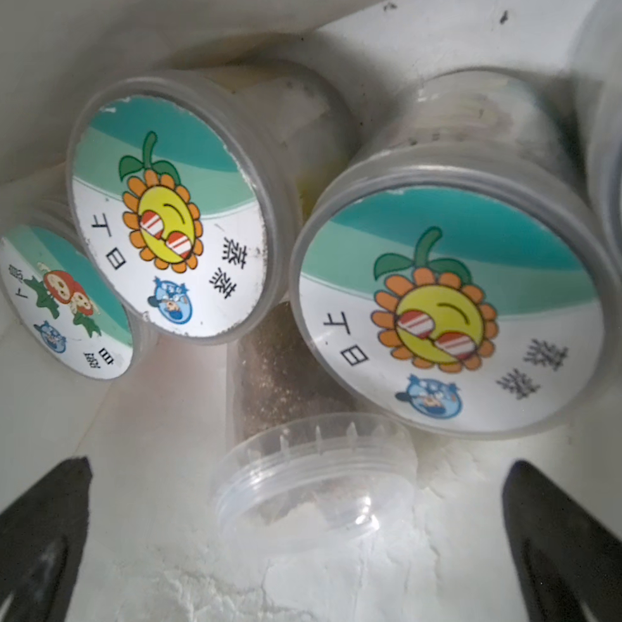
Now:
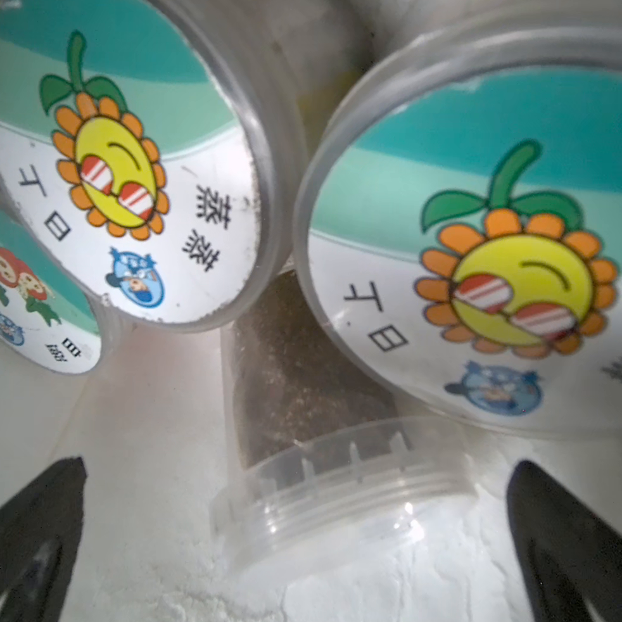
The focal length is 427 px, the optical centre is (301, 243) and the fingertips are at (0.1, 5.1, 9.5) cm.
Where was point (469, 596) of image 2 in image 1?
[408, 572]
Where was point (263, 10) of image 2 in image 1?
[276, 120]
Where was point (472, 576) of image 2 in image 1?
[413, 558]
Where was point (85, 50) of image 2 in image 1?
[156, 143]
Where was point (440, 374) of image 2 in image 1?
[391, 385]
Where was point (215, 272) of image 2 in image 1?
[231, 299]
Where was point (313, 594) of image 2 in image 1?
[289, 575]
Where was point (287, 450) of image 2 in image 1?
[269, 430]
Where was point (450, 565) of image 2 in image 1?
[399, 551]
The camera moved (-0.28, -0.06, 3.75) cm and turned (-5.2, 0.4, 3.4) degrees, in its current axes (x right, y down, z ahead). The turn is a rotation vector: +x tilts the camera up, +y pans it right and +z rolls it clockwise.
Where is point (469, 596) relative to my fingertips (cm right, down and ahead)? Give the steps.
Match in image 1: (408, 572)
Lens distortion: small
With the camera's turn undone = (408, 572) rotated by (5.2, -0.4, -3.4) degrees = (415, 507)
Parallax in y = 507 - 596 = -89 px
Pixels from centre = 507 - 243 = 264 px
Depth = (focal length * move down - pixels from centre * move ahead) / parallax = (427 * (-0.06) - 264 * 3.75) / (-89) = (-25.62 - 990) / (-89) = -1015.62 / (-89) = 11.4 cm
Right of the camera ~ 4.6 cm
Down from the camera ~ 8.8 cm
From the fingertips = (right, down, depth) - fingertips = (4.6, 8.8, 11.4) - (0.1, 5.1, 9.5) = (4.5, 3.7, 1.9) cm
If I closed now, would that point be between the fingertips? no
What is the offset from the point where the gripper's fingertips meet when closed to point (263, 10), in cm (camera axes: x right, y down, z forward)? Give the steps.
Match in image 1: (276, 120)
Lens distortion: small
With the camera's turn undone = (276, 120) rotated by (5.2, -0.4, -3.4) degrees = (264, 79)
Parallax in y = 79 - 10 = 69 px
Pixels from centre = 79 - 243 = -164 px
Depth = (focal length * move down - pixels from centre * move ahead) / parallax = (427 * (-0.06) - (-164) * 3.75) / 69 = (-25.62 - (-615)) / 69 = 589.38 / 69 = 8.5 cm
Right of the camera ~ -0.7 cm
Down from the camera ~ -4.4 cm
From the fingertips = (right, down, depth) - fingertips = (-0.7, -4.4, 8.5) - (0.1, 5.1, 9.5) = (-0.8, -9.5, -1.0) cm
If I closed now, would that point be between the fingertips? no
